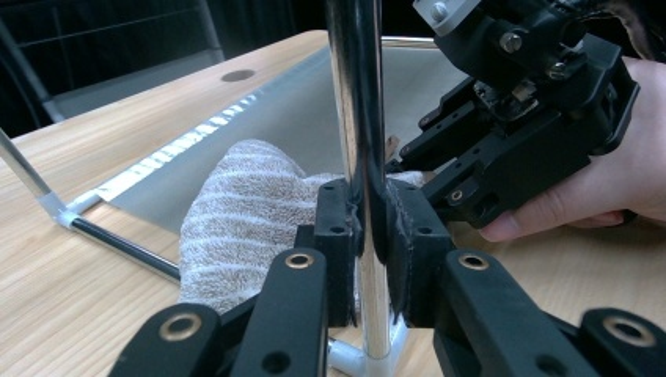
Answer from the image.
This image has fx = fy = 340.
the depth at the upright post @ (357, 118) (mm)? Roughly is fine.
around 80 mm
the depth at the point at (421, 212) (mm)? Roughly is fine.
around 85 mm
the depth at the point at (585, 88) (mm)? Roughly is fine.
around 124 mm
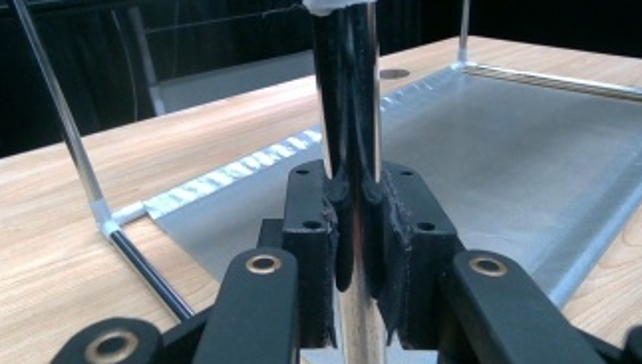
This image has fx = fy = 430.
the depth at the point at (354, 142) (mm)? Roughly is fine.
around 86 mm
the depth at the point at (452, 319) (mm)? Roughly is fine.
around 75 mm
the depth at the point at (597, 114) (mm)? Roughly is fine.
around 428 mm
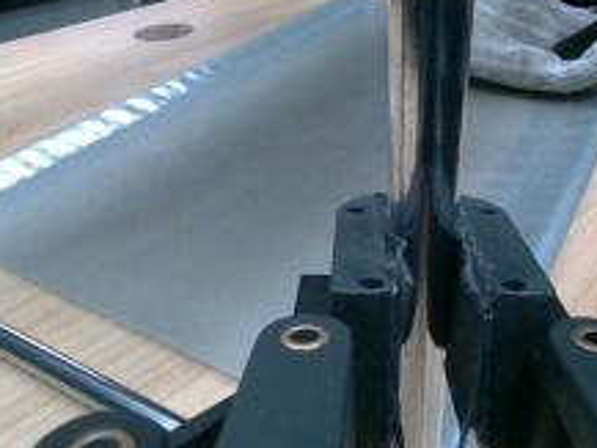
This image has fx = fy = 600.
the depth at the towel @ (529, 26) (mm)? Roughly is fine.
around 391 mm
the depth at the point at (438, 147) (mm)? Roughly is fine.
around 82 mm
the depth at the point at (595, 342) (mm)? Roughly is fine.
around 69 mm
